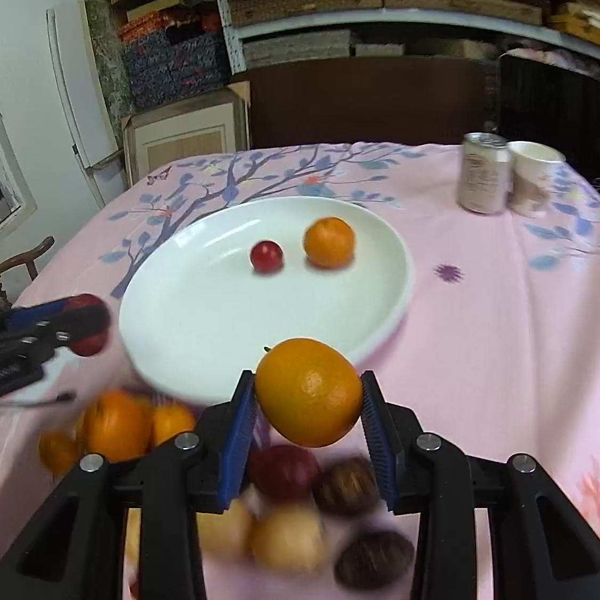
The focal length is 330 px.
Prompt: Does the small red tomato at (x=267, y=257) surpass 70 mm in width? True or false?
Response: false

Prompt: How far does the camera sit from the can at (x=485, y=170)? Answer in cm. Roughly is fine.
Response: 31 cm

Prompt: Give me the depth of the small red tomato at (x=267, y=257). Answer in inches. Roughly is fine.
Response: 12 in

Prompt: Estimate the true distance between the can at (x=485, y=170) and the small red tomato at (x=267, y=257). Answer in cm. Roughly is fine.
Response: 26 cm

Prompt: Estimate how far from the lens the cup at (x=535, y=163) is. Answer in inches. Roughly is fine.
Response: 11 in

